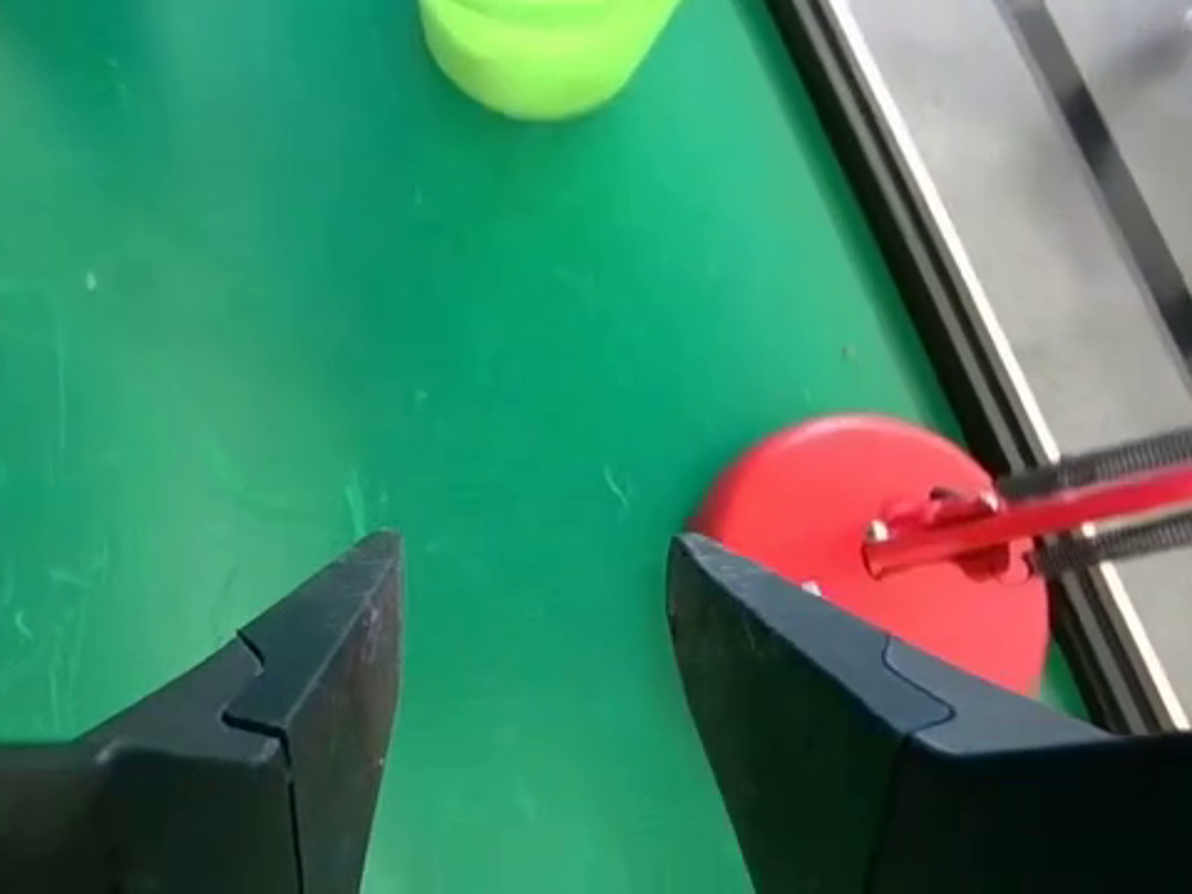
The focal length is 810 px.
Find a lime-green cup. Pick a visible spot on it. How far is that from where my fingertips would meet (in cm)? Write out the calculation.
Where the fingertips would meet: at (561, 582), depth ≈ 10.9 cm
Lime-green cup: at (542, 58), depth ≈ 32.6 cm
Ahead = object depth - fingertip depth = 32.6 - 10.9 = 21.7 cm
Right of the fingertips ≈ 1.4 cm
Down from the fingertips ≈ -17.6 cm
Distance = √(ahead² + right² + down²) = √(21.7² + 1.4² + (-17.6)²) = 28.0 cm
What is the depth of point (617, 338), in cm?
36.3
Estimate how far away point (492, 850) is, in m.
0.313
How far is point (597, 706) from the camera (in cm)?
32.8
